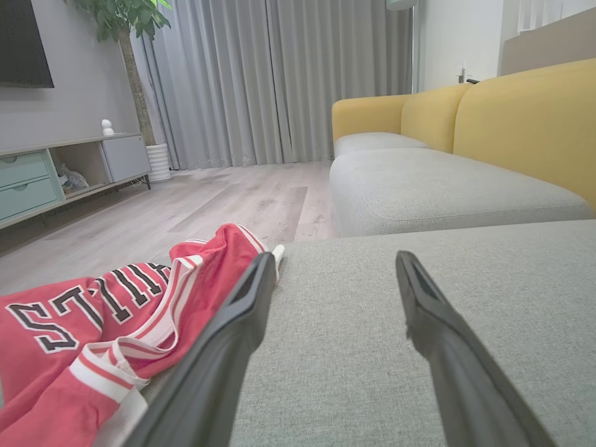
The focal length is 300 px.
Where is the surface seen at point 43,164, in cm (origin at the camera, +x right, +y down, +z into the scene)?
(-147.5, -34.4, 189.9)

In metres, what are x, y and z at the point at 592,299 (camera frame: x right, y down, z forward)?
(0.271, 0.070, 0.241)

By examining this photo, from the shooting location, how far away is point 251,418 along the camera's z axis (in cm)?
19.9

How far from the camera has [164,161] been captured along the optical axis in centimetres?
323.1

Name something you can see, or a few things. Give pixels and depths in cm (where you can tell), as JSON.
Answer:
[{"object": "TV cabinet", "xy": [16, 180], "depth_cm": 173.1}, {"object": "jersey", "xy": [85, 336]}, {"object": "potted plant", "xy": [129, 24], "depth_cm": 290.4}]

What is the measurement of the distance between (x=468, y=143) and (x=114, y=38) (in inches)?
126.18

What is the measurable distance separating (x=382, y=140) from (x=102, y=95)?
2511 mm

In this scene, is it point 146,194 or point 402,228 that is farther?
point 146,194

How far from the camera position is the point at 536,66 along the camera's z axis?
1.310m

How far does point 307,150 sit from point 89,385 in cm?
375.2

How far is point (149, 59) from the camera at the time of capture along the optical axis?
3617 mm

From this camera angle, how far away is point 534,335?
0.216 m

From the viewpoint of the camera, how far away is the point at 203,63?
3.594 metres

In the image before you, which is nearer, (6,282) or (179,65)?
(6,282)

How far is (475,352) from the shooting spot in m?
0.059

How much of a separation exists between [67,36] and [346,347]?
3.355 meters

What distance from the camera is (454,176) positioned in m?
0.811

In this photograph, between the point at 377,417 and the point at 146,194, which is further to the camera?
the point at 146,194
